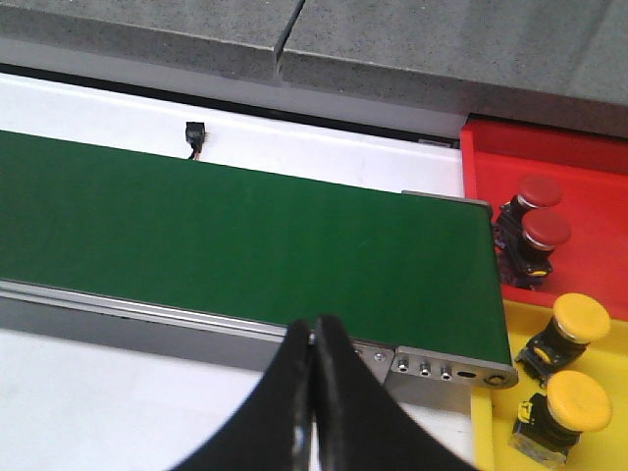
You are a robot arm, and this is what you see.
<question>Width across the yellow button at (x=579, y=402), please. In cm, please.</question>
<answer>3.7cm</answer>
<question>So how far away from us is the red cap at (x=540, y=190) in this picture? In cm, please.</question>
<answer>42.3cm</answer>
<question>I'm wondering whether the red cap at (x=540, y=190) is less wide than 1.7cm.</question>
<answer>no</answer>
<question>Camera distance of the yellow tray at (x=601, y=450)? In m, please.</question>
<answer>0.352m</answer>
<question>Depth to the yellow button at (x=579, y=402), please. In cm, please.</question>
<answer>29.5cm</answer>
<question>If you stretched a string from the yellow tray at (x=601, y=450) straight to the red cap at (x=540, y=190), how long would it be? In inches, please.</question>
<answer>8.1in</answer>
